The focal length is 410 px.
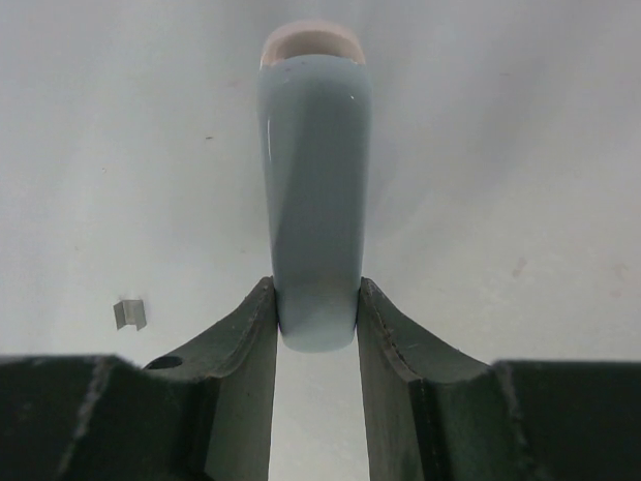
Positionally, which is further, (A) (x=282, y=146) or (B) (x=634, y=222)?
(B) (x=634, y=222)

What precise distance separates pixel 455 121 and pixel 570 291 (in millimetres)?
89

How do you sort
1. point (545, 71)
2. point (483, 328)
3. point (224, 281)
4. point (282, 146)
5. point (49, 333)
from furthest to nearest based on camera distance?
point (49, 333), point (224, 281), point (483, 328), point (545, 71), point (282, 146)

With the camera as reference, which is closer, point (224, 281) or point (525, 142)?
point (525, 142)

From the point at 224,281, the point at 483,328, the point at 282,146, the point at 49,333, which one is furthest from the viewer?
the point at 49,333

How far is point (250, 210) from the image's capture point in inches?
7.73

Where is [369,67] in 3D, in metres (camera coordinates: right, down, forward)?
(0.021, -0.074, 0.173)

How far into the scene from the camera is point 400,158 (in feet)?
0.583

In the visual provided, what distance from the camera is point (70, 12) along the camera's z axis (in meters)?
0.197

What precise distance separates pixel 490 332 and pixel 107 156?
0.208 meters

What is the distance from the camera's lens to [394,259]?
0.187 m

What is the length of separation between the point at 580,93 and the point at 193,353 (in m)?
0.171

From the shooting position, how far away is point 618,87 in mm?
156

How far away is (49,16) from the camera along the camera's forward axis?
199mm

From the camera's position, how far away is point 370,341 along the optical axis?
0.112m

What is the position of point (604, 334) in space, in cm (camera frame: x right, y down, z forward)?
(12.4, 4.1, 17.4)

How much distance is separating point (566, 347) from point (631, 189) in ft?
0.237

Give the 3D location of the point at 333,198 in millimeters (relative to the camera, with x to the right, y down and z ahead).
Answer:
(4, -12, 117)

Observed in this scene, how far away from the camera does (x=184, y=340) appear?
0.219m

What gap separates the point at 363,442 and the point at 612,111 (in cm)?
18.9

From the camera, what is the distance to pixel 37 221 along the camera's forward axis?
22.4 cm

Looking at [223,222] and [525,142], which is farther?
[223,222]

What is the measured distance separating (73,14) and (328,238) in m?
0.181
